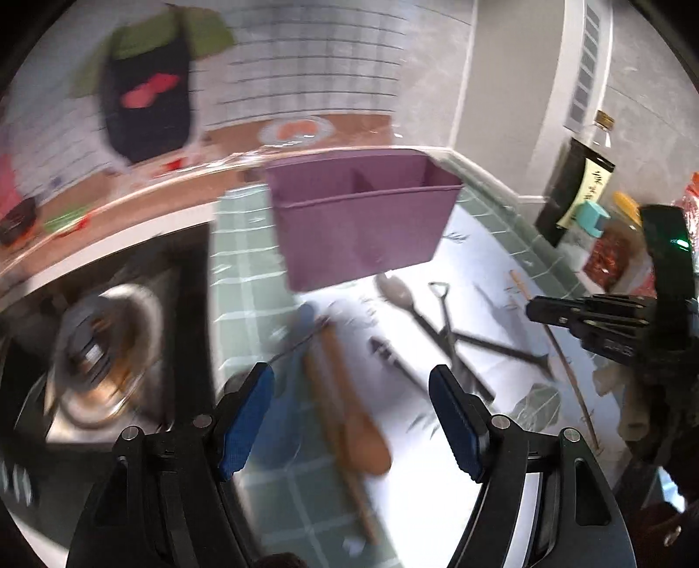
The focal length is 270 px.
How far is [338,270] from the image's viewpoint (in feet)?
0.87

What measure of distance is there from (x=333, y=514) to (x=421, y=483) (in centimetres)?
6.7

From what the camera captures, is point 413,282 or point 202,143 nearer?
point 413,282

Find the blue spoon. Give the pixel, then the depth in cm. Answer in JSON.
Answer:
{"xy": [284, 393], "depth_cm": 19.8}

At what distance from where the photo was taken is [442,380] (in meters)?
0.10

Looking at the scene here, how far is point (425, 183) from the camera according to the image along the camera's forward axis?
0.961 ft

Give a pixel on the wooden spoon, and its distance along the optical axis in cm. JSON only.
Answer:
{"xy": [358, 428], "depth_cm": 18.0}

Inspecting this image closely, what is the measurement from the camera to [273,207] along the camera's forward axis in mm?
195

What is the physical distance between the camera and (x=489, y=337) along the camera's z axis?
0.808ft

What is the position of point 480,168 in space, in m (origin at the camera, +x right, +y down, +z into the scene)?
(0.242, -0.236, 0.418)

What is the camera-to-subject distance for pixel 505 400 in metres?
0.20

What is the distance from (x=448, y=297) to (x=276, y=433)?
21.5 centimetres

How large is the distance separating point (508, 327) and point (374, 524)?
0.23m

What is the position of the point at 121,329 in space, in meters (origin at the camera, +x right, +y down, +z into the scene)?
(-0.211, 0.031, 0.179)

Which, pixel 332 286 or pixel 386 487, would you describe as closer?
pixel 386 487

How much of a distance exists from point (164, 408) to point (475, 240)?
41.8cm

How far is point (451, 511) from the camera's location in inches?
5.56

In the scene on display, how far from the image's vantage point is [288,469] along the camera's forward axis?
0.16 metres

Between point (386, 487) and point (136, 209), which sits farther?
point (136, 209)
